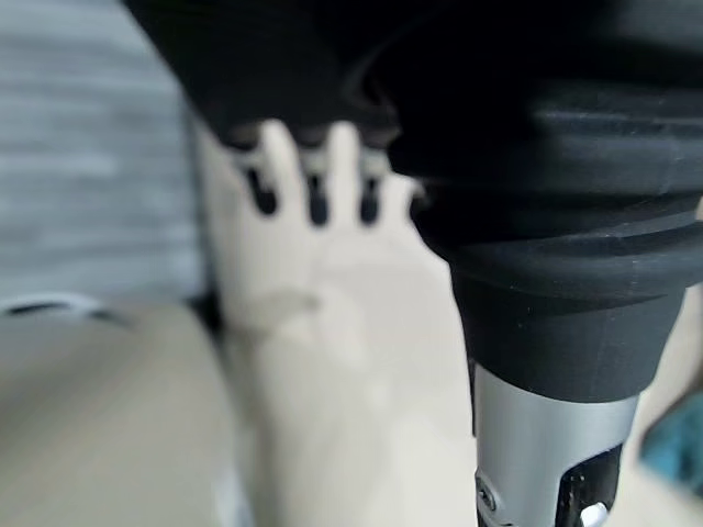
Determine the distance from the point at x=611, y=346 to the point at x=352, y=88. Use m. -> about 0.074 m
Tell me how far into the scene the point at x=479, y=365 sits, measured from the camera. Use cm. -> about 8.5 cm
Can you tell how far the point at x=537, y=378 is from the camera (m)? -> about 0.074 m
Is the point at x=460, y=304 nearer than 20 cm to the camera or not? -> yes
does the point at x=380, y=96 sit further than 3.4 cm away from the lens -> yes
